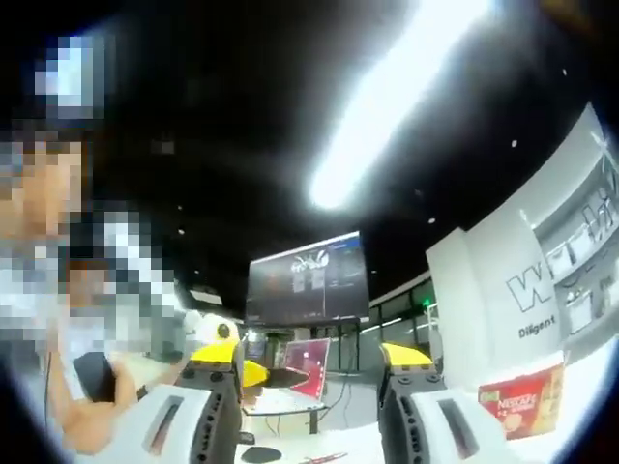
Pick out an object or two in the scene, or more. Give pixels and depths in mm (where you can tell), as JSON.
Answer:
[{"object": "red laptop", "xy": [308, 362], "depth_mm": 678}, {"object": "red box", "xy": [520, 401]}, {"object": "hanging screen", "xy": [308, 278], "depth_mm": 800}]

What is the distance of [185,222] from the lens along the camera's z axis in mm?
2596

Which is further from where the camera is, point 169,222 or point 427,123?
point 169,222

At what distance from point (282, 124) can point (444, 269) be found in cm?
264.6

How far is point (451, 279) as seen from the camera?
88.13 inches

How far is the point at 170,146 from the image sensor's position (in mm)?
1615

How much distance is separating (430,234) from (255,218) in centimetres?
240.2

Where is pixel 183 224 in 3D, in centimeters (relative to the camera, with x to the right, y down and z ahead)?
(-190.3, -38.2, 262.2)

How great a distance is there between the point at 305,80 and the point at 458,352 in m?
3.278

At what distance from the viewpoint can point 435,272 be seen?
252.7 centimetres

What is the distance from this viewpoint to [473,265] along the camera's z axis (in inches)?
79.40

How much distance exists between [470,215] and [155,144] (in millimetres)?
4000

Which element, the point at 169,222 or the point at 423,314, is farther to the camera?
the point at 423,314

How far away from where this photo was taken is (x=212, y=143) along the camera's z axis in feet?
5.526

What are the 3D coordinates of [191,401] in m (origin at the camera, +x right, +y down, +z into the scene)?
(-0.041, 0.053, 0.048)

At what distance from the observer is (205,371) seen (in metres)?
0.069

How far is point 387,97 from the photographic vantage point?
3.527 feet

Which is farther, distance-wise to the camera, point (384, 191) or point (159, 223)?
point (159, 223)
